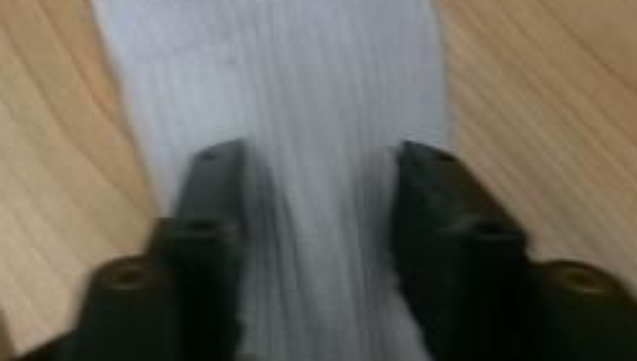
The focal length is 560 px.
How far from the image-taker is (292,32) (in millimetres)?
104

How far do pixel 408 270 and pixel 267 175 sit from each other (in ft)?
0.095

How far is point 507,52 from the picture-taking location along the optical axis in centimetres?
12.6

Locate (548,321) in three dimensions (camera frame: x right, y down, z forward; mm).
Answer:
(26, 16, 65)

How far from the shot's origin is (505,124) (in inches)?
4.83

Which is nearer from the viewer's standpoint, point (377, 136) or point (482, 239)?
point (482, 239)

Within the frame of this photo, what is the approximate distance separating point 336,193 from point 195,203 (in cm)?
2.9

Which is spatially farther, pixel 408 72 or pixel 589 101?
pixel 589 101

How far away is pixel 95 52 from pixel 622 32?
117 millimetres

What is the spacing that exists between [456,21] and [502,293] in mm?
72

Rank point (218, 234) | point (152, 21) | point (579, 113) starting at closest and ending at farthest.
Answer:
1. point (218, 234)
2. point (152, 21)
3. point (579, 113)

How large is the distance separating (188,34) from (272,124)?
2.3cm

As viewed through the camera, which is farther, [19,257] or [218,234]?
[19,257]

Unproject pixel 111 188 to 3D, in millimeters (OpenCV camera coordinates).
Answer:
(-43, 2, 111)

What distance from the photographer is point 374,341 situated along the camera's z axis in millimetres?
94

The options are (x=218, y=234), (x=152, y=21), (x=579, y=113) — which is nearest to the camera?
(x=218, y=234)

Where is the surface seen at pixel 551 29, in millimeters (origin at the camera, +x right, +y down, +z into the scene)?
(52, -34, 128)

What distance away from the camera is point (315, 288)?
0.094m

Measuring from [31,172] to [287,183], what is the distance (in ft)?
0.181

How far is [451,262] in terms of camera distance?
7.3 centimetres

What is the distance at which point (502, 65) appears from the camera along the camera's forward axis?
0.125 meters

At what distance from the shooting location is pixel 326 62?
0.103 m

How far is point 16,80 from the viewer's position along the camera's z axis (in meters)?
0.114
